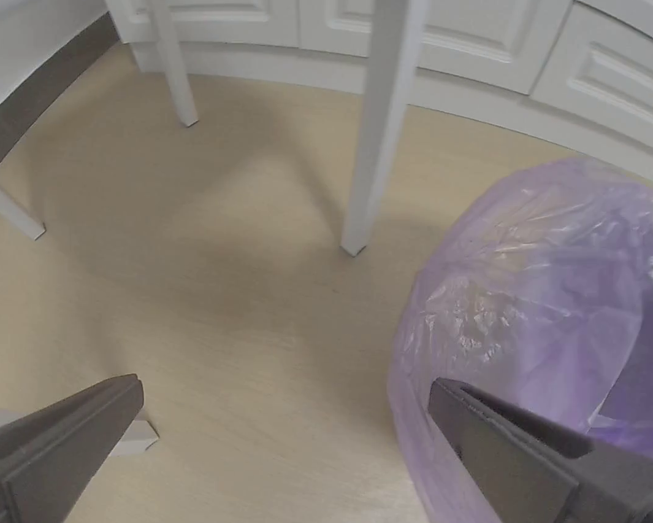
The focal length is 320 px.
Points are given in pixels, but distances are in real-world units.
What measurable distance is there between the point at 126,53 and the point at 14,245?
58.0 centimetres

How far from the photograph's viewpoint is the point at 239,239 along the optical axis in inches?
15.86

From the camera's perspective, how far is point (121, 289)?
0.361 metres

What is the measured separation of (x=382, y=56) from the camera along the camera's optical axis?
0.561ft

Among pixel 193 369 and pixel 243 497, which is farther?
pixel 193 369

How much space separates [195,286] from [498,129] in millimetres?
582

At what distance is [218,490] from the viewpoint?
0.913 feet

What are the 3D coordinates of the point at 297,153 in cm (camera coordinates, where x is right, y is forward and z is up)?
(-4.4, 47.4, 16.8)

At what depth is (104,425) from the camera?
0.222ft

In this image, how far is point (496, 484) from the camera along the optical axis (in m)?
0.064

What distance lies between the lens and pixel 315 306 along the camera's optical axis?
14.64 inches

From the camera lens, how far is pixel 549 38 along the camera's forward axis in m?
0.354

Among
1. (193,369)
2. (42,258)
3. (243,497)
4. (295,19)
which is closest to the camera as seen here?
(243,497)

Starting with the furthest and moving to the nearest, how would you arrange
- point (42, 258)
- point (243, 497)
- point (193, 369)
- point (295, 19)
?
1. point (295, 19)
2. point (42, 258)
3. point (193, 369)
4. point (243, 497)

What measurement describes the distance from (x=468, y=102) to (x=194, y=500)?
0.696m

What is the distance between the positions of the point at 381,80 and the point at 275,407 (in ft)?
1.038

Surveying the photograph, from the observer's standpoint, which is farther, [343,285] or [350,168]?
[350,168]

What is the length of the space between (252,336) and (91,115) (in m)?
0.579

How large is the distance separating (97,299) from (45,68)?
0.608m

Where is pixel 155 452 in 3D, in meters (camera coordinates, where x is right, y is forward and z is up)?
(-0.176, 0.286, -0.212)

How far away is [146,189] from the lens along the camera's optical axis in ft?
1.411

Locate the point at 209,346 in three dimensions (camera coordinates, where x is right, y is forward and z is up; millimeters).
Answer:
(-131, 342, -99)
